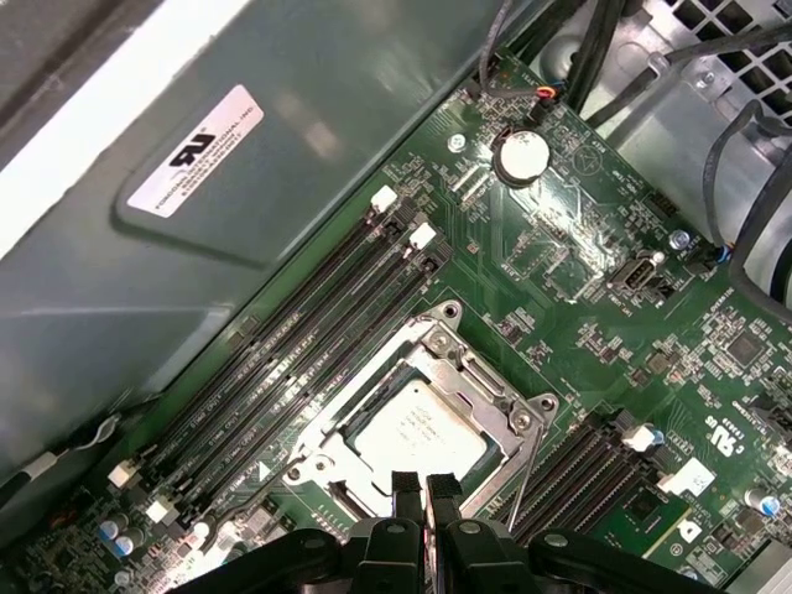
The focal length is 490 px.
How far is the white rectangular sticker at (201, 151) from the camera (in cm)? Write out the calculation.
Actual size ≈ 3.0 cm
Endpoints: (146, 210), (252, 98)
Apparent size = sqrt((252 - 146)^2 + (210 - 98)^2) = 154 px
Distance = focal length * actual size / apparent size = 490 * 3.0 / 154 = 9.5 cm
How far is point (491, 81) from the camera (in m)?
0.203
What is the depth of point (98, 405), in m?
0.166
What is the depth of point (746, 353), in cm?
20.2
